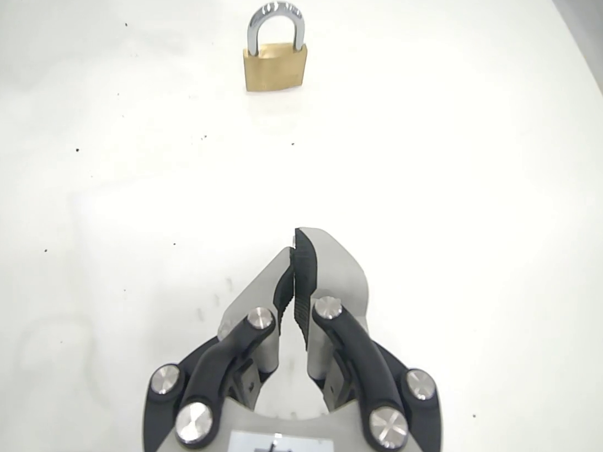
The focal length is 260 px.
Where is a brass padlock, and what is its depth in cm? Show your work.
Position in the image: (276, 67)
Edges: (273, 2), (277, 90)
Span in the image = sqrt((277 - 273)^2 + (90 - 2)^2) = 88 px
Real span ≈ 5.9 cm
Distance from the camera = focal length * real span / span in the image = 260 * 5.9 / 88 = 17.4 cm
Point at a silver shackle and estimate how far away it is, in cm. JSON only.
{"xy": [276, 9], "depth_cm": 14.6}
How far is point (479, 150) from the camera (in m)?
0.21
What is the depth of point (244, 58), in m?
0.18
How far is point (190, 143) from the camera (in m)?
0.19
